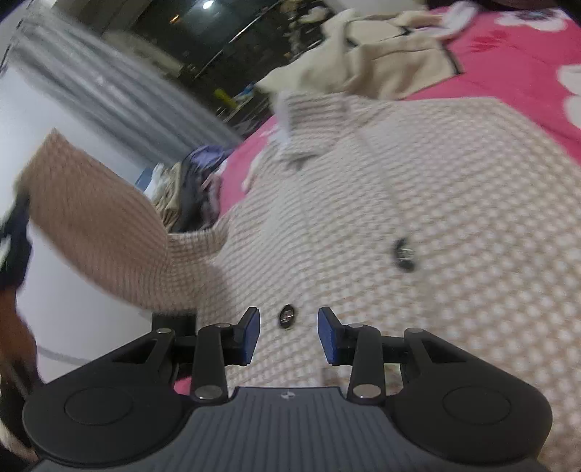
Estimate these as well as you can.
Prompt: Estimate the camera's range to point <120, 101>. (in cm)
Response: Roughly 125.1 centimetres from the viewpoint.

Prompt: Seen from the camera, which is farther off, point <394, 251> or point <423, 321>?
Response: Point <394, 251> is further.

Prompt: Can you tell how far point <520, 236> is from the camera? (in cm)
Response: Maybe 13.5 centimetres.

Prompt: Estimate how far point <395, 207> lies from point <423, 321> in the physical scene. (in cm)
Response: It's about 11.4 centimetres.

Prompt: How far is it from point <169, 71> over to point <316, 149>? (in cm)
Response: It comes to 271.8 centimetres.

